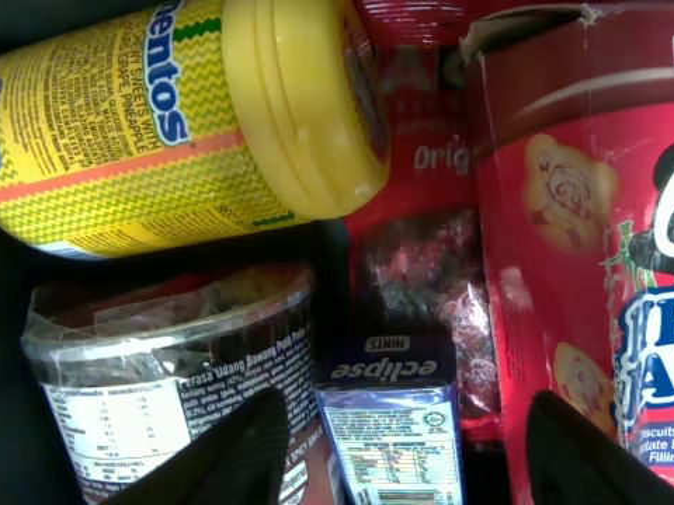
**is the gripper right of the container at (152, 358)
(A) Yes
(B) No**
A

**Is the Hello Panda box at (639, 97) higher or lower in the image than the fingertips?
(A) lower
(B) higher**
B

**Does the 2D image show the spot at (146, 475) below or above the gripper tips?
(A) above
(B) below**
B

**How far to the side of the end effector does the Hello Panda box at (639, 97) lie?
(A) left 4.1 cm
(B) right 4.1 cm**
B

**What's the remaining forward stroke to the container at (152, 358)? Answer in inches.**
0.3 in

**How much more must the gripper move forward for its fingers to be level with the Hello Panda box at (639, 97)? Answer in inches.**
0.4 in

